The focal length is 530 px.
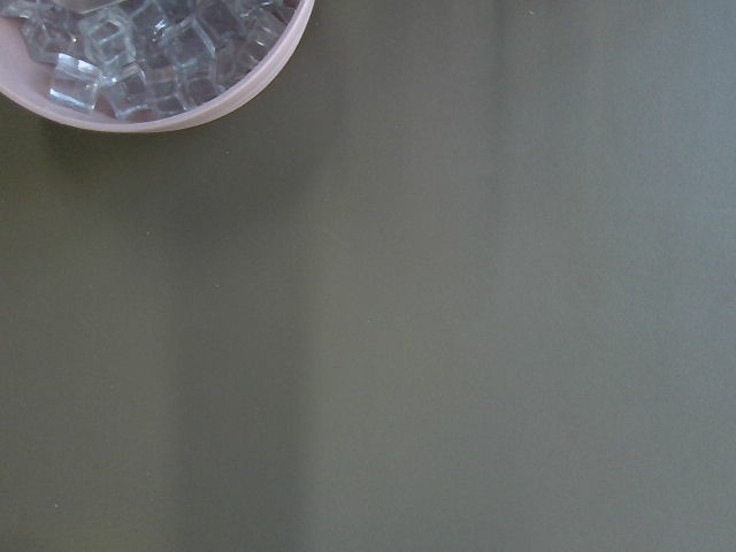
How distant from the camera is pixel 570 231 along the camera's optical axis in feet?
1.107

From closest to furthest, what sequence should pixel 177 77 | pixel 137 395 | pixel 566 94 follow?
pixel 177 77 < pixel 566 94 < pixel 137 395

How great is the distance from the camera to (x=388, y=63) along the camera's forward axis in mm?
337

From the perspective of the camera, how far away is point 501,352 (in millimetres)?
344

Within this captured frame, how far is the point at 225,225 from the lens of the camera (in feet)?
1.139

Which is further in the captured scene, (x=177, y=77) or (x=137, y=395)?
(x=137, y=395)

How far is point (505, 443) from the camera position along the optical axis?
0.347 meters

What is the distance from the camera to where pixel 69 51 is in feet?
0.953

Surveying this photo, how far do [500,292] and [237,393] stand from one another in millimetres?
185

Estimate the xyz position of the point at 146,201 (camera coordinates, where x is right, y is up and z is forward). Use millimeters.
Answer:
(-146, 48, 348)

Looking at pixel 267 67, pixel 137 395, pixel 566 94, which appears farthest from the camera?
pixel 137 395

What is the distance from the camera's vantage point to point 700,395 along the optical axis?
1.114 feet

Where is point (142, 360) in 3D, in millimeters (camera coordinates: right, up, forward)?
(-152, -58, 355)

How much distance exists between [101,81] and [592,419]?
1.174 feet

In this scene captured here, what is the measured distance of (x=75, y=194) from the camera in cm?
35.0

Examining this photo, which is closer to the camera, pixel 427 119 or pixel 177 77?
pixel 177 77

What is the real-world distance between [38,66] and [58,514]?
291 mm

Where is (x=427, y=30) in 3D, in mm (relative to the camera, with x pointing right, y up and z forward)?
(36, 153, 334)

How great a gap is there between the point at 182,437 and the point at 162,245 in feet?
0.423

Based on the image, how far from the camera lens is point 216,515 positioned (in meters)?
0.359

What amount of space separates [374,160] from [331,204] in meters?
0.039

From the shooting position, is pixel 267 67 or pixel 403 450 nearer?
pixel 267 67

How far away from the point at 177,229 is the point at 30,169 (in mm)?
106
